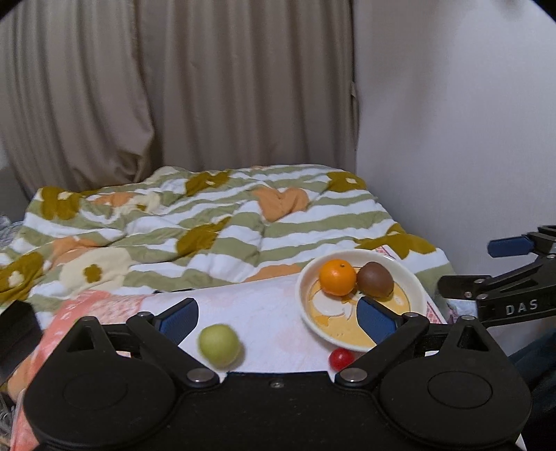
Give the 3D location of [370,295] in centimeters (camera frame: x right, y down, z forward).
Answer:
(14.3, 8.1, 37.8)

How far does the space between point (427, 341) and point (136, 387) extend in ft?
0.338

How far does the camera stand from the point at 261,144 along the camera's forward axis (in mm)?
1392

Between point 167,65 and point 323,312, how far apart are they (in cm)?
130.3

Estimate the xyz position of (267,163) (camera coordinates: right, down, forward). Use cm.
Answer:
(-6.1, -46.0, 146.6)

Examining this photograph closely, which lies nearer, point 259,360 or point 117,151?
point 259,360

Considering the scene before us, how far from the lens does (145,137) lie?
1.095 meters

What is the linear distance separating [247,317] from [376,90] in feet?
3.817

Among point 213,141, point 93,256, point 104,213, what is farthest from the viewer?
point 213,141

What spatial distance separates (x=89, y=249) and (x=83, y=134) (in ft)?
2.420

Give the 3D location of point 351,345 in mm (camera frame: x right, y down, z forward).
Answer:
(90, 125, 290)

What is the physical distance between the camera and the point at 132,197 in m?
1.024

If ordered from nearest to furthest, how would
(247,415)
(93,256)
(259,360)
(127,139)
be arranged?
(247,415), (259,360), (93,256), (127,139)

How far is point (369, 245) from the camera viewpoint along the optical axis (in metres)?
0.680

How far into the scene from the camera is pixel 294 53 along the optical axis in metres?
1.090

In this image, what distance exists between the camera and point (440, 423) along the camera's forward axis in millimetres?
38

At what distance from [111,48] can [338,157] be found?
4.674 feet

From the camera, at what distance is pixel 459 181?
0.697m

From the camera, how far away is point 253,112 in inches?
49.06

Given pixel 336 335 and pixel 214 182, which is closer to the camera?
pixel 336 335

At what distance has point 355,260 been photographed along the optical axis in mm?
438

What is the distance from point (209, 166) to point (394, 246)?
3.800 ft

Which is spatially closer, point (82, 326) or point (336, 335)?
point (82, 326)
